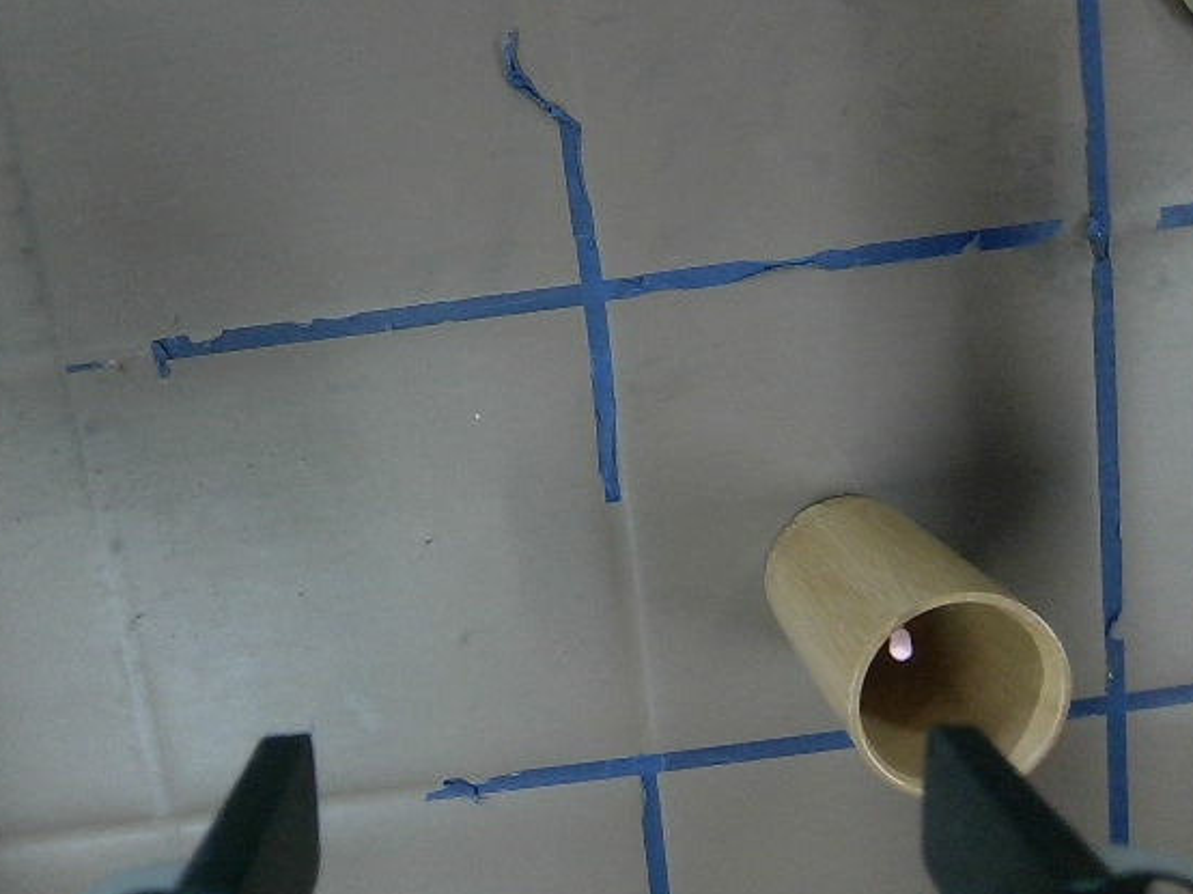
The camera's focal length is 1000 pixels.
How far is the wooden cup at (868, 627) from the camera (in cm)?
41.5
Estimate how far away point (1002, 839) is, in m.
0.122
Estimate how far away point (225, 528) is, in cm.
48.0
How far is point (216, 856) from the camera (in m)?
0.112
